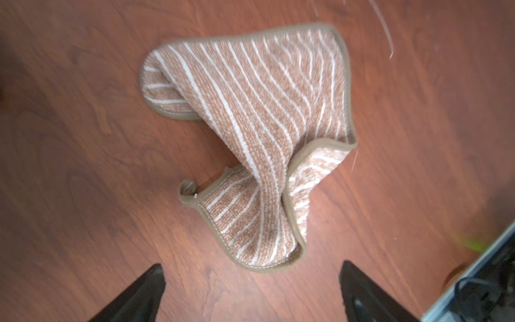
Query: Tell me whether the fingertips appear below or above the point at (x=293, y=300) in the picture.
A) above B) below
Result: A) above
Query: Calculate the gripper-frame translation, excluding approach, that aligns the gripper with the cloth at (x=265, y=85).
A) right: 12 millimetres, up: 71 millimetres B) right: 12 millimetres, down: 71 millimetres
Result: A) right: 12 millimetres, up: 71 millimetres
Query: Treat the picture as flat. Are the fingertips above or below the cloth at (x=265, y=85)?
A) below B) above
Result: A) below
